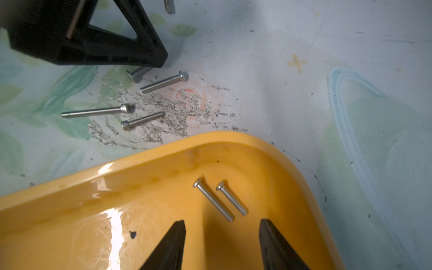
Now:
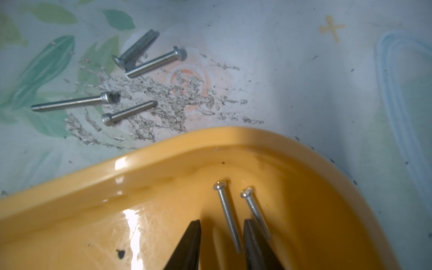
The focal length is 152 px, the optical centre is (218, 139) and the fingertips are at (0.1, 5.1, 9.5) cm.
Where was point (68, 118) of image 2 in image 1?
[90, 123]
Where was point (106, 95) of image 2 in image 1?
[125, 106]
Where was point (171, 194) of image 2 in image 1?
[175, 186]
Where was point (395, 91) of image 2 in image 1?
[342, 110]
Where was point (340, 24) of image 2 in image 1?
[303, 61]
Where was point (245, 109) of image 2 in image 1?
[233, 120]
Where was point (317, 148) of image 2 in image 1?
[287, 151]
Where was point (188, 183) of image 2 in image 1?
[189, 178]
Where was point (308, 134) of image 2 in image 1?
[281, 140]
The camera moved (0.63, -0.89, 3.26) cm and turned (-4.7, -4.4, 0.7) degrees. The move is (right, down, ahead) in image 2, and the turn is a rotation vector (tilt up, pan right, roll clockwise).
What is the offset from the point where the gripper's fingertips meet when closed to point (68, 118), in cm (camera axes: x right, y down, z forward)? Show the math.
Match in image 1: (90, 123)
Lens distortion: small
Corrected for the turn = (90, 123) rotated by (4.7, 4.4, -0.7) degrees = (107, 113)
Disparity in x = 107 - 68 = 39 px
Pixels from centre = 107 - 218 = -111 px
Depth = (focal length × move right - pixels from centre × move ahead) / disparity = (152 × 0.63 - (-111) × 3.26) / 39 = (95.76 - (-361.86)) / 39 = 457.62 / 39 = 11.7 cm
Right of the camera ≈ -11.7 cm
Down from the camera ≈ -1.6 cm
Offset = (right, down, depth) - fingertips = (-11.7, -1.6, 11.7) - (0.1, 5.1, 9.5) = (-11.8, -6.7, 2.2) cm
Between the fingers? no
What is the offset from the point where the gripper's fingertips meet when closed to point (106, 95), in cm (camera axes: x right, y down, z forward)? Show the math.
Match in image 1: (125, 106)
Lens distortion: small
Corrected for the turn = (125, 106) rotated by (4.7, 4.4, -0.7) degrees = (138, 95)
Disparity in x = 138 - 106 = 32 px
Pixels from centre = 138 - 218 = -80 px
Depth = (focal length × move right - pixels from centre × move ahead) / disparity = (152 × 0.63 - (-80) × 3.26) / 32 = (95.76 - (-260.8)) / 32 = 356.56 / 32 = 11.1 cm
Right of the camera = (x - centre x) × depth / focal length = (106 - 218) × 11.1 / 152 = -8.2 cm
Down from the camera = (y - centre y) × depth / focal length = (95 - 139) × 11.1 / 152 = -3.2 cm
Offset = (right, down, depth) - fingertips = (-8.2, -3.2, 11.1) - (0.1, 5.1, 9.5) = (-8.3, -8.3, 1.6) cm
Between the fingers? no
